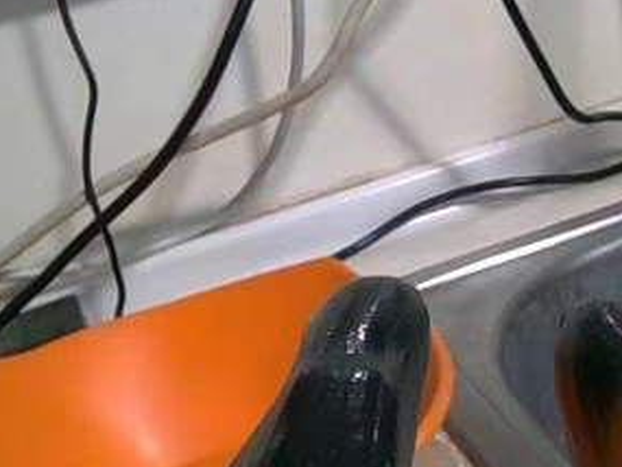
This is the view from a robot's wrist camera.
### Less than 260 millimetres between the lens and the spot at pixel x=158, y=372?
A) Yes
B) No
B

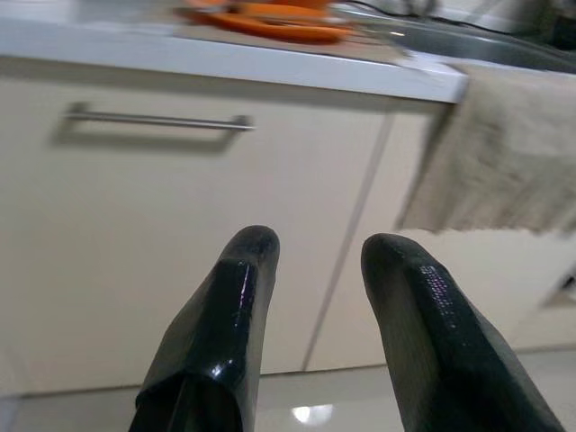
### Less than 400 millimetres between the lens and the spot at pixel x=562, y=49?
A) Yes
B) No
B

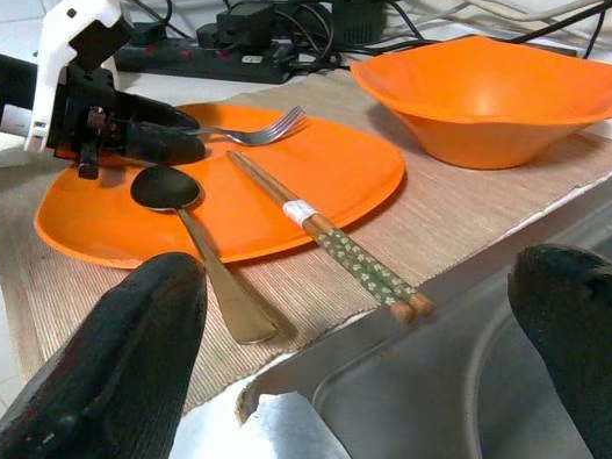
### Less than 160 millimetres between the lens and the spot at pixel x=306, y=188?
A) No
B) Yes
A

